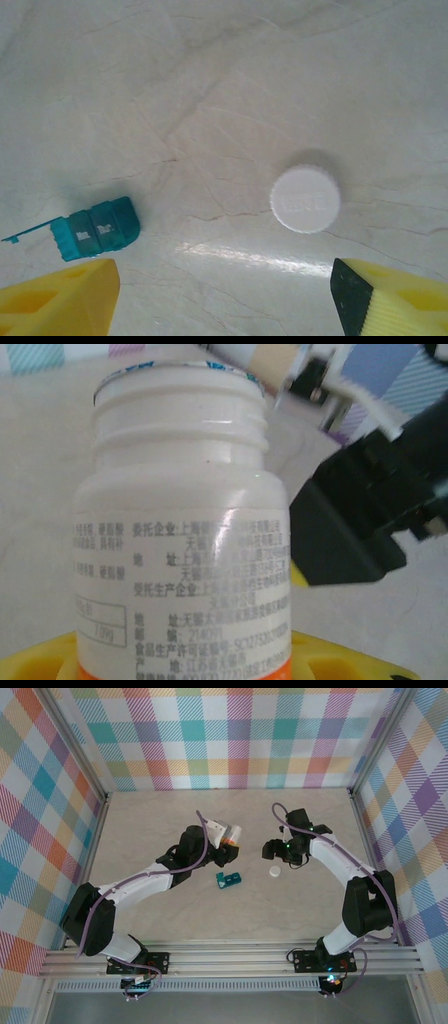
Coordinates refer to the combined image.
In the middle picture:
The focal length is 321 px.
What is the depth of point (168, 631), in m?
0.051
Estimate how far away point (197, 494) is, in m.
0.051
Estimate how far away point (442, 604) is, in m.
0.390
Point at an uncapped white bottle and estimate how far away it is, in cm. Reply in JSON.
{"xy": [180, 569], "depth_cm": 5.1}
